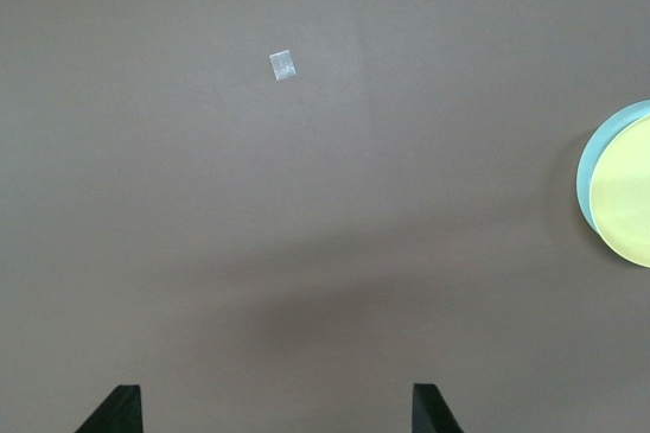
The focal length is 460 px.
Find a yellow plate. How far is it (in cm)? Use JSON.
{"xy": [636, 189], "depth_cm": 52.5}
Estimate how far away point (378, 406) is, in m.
0.590
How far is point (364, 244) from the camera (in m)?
0.560
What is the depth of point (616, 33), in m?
0.510
